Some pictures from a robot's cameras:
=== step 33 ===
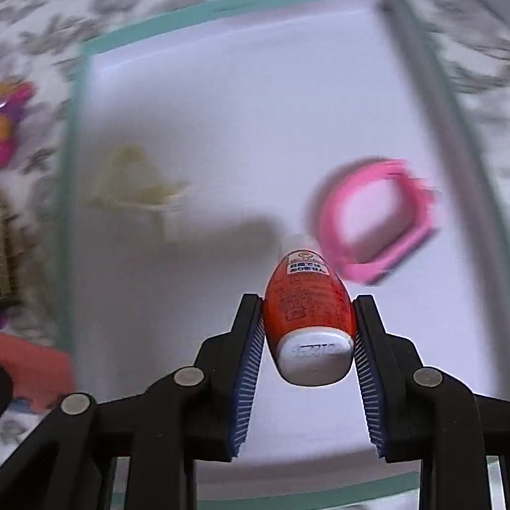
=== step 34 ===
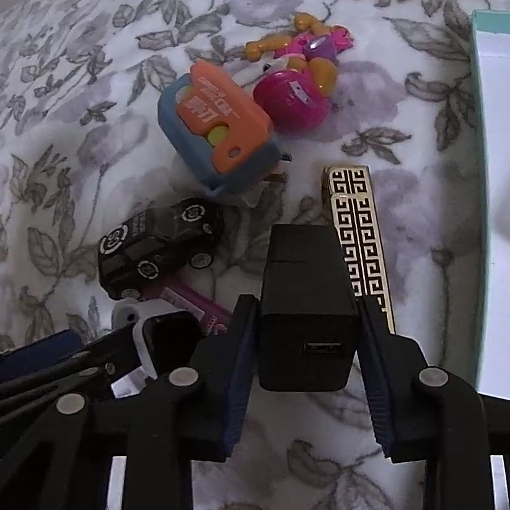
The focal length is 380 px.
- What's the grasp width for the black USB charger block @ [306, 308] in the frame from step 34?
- 2.8 centimeters
